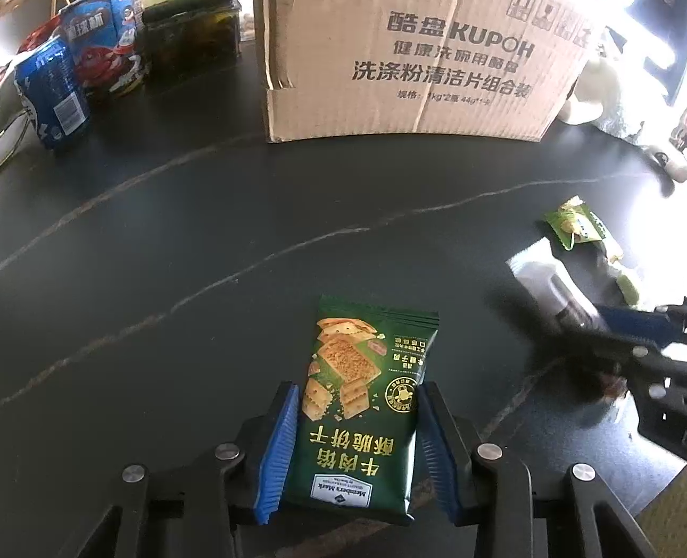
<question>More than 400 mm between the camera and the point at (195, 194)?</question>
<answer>No</answer>
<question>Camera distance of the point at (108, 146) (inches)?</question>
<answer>Around 8.3 in.</answer>
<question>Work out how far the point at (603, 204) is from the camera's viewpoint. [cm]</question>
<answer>It's about 22.2 cm away.</answer>
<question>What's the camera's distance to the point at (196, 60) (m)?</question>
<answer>I'd estimate 0.277 m.</answer>
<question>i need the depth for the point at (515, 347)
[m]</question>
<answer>0.147 m, roughly.</answer>
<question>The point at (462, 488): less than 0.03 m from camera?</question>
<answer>No</answer>
